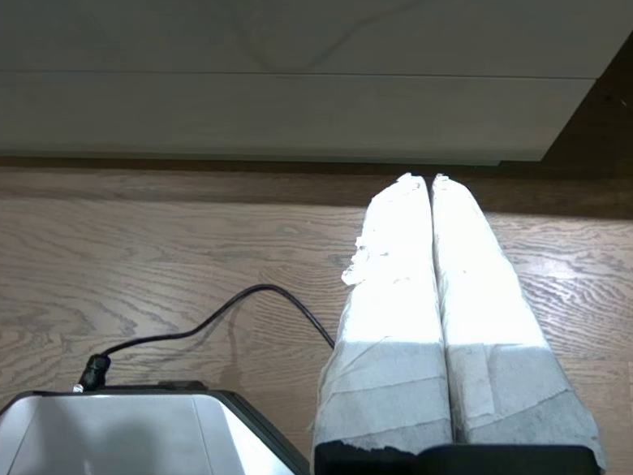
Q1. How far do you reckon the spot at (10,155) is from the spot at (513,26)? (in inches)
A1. 34.9 in

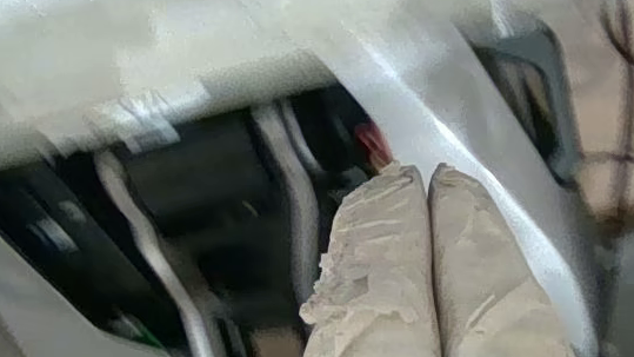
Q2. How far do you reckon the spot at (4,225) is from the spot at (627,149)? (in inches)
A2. 23.9 in

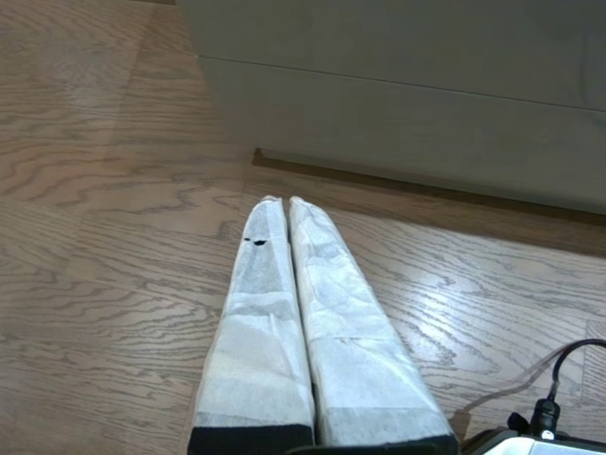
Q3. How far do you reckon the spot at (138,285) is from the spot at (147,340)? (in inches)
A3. 4.2 in

